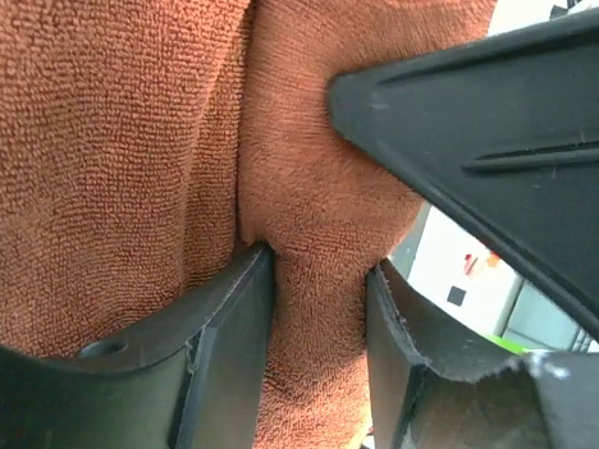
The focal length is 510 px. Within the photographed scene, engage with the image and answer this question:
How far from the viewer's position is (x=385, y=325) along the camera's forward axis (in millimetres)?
88

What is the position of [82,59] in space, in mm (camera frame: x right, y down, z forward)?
(-37, -28, 87)

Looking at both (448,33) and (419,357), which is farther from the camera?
(448,33)

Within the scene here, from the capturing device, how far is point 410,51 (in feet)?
0.369

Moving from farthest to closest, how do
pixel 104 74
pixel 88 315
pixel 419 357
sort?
pixel 88 315 → pixel 104 74 → pixel 419 357

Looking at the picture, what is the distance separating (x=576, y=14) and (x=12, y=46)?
89mm

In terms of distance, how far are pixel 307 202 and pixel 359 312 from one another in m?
0.036

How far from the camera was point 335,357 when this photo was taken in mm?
142

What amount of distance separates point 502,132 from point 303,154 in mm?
46

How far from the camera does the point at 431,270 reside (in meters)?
0.553

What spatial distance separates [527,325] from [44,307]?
2.294 meters

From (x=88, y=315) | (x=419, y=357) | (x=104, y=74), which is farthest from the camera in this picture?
(x=88, y=315)

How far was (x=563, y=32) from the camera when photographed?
0.260ft

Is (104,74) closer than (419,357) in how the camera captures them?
No

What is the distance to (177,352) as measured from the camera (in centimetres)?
7.3

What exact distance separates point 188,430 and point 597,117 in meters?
0.085

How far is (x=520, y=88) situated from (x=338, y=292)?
0.068 meters

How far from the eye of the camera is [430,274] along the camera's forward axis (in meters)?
0.551

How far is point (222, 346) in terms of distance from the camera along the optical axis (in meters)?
0.090

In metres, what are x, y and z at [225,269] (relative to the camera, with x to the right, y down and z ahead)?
(-0.017, 0.011, 0.122)

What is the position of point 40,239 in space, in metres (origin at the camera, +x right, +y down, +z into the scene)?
(-0.048, 0.003, 0.096)

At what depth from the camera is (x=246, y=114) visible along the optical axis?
0.404 ft

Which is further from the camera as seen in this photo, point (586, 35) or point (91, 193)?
point (91, 193)
